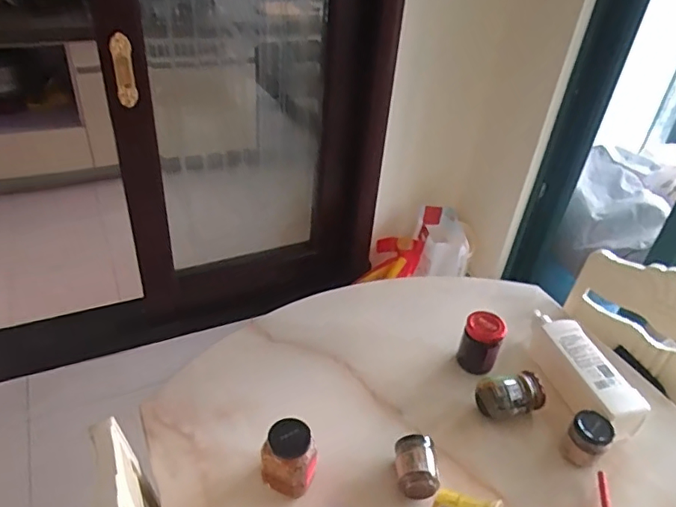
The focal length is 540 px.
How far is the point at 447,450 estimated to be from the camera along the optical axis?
0.81 meters

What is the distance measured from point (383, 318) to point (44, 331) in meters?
1.30

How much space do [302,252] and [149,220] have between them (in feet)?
1.89

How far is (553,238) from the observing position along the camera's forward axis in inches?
80.08

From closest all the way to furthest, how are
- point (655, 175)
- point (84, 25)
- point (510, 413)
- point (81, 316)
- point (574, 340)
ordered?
point (510, 413)
point (574, 340)
point (84, 25)
point (81, 316)
point (655, 175)

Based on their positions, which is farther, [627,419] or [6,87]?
[6,87]

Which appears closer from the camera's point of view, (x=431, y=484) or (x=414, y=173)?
(x=431, y=484)

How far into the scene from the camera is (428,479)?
0.72 meters

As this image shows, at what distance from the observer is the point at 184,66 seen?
2119 millimetres

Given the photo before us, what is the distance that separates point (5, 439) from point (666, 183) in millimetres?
2669

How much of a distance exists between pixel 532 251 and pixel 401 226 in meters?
0.51

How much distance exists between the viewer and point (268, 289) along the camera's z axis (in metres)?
1.98

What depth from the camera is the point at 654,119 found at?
2.51m

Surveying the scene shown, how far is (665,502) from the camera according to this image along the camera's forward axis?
78.2 cm

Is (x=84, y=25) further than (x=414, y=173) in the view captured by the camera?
No

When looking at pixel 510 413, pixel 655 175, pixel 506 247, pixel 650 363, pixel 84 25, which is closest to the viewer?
pixel 510 413

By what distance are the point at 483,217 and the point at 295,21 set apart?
1.03 m

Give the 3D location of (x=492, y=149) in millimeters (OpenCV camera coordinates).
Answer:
(594, -398, 2065)

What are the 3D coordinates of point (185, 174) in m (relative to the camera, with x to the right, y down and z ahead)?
(-0.691, -0.358, 2.438)

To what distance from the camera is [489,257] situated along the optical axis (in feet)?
6.90

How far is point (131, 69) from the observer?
1.24 meters

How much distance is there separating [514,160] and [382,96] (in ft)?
1.83

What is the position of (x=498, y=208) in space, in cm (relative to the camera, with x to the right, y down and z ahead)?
(62.4, -17.6, 208.8)
